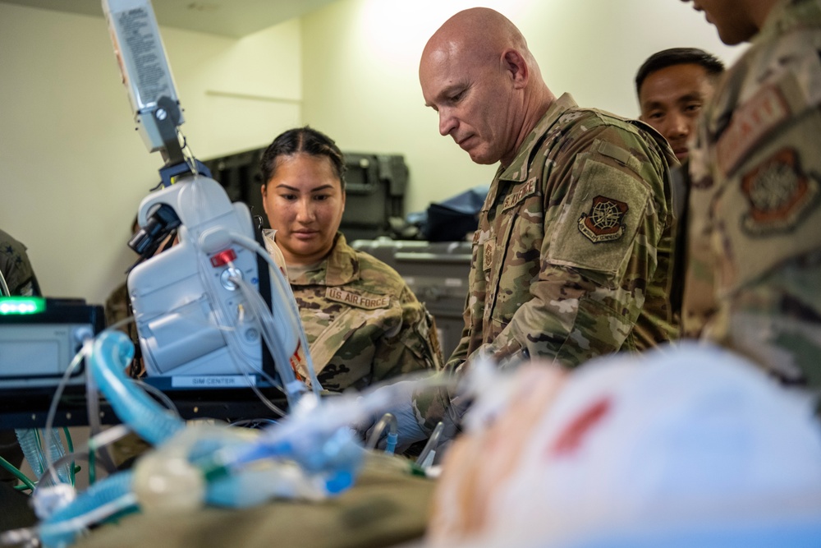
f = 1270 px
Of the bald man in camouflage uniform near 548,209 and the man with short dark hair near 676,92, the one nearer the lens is the bald man in camouflage uniform.
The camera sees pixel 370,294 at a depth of two hundred fifty-six centimetres.
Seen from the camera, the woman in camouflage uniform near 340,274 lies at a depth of two hundred fifty-eight centimetres.
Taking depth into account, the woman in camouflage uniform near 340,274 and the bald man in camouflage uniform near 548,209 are seventy-five centimetres apart.
